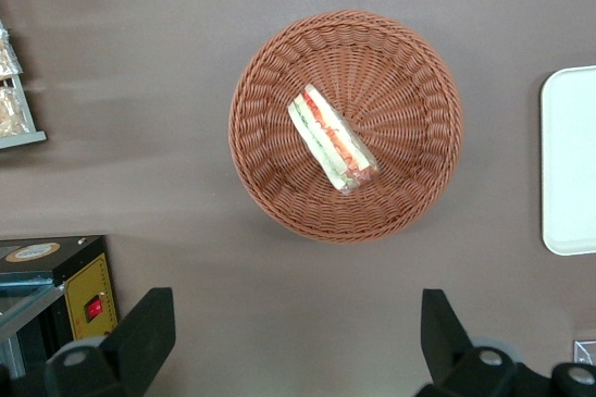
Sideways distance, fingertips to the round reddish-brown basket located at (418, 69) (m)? 0.122 to the right
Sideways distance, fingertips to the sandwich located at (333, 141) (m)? 0.015 to the right
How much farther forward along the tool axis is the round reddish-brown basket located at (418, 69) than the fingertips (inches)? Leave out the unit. 15.4
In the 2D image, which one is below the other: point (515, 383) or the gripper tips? point (515, 383)
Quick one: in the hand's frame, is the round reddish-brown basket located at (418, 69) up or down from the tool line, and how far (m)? 0.104 up
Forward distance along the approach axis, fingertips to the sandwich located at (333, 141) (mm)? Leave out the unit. 333
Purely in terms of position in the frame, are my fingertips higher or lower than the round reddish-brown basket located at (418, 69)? lower
